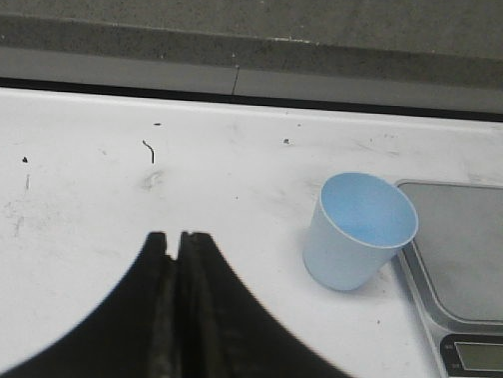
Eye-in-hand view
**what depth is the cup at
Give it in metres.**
0.434

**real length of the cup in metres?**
0.102

